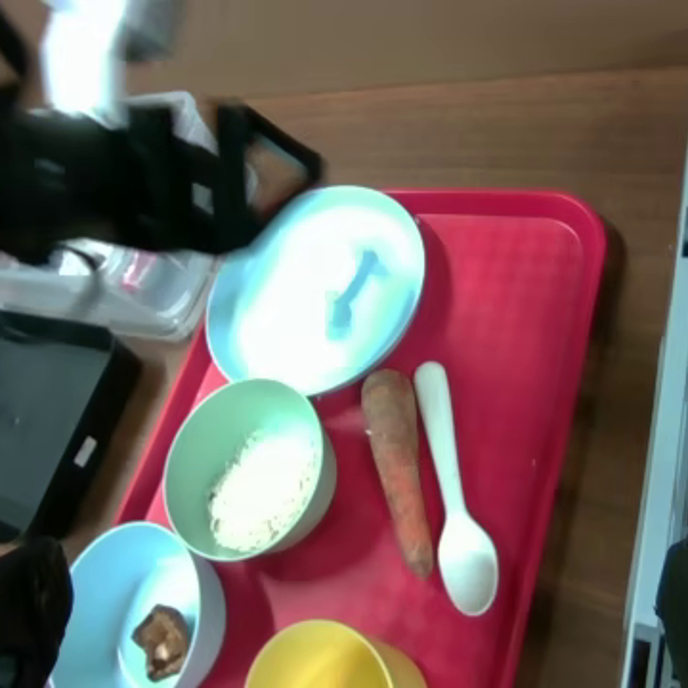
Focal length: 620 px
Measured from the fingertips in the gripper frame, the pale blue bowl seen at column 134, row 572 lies 159 mm left, 247 mm down and 246 mm forward.
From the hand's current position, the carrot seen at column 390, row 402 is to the right.
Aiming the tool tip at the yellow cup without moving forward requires 24 mm left and 199 mm down.
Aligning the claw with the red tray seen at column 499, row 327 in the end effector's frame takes 88 mm right and 91 mm down.
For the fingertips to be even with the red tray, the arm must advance 309 mm.
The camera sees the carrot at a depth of 387 mm.
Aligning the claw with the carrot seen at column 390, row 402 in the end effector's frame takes 15 mm right and 123 mm down.
